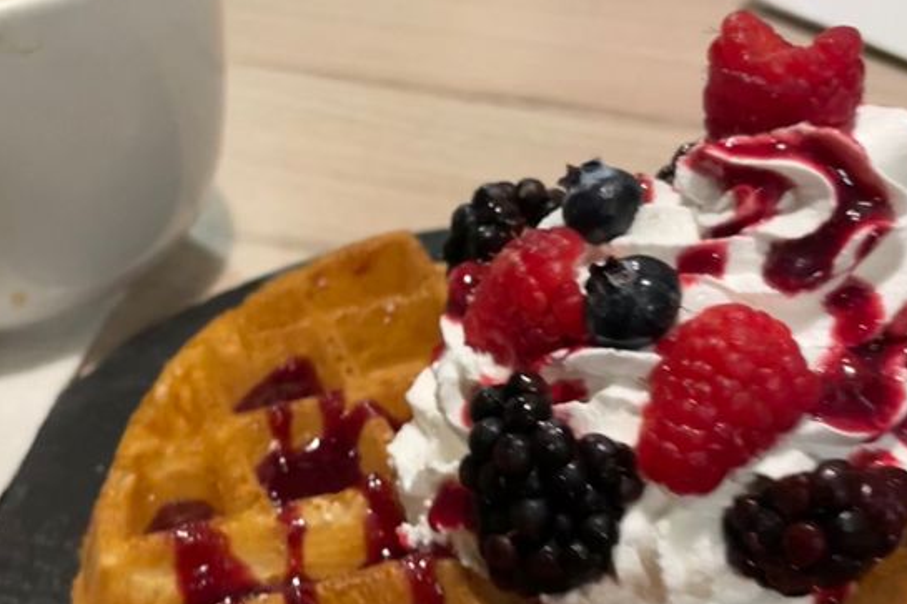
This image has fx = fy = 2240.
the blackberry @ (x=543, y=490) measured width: 24 mm.
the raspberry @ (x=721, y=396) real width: 21 mm.
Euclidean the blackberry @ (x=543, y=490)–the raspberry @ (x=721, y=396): 30 mm.
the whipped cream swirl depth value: 343 mm.
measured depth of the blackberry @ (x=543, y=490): 328 mm.
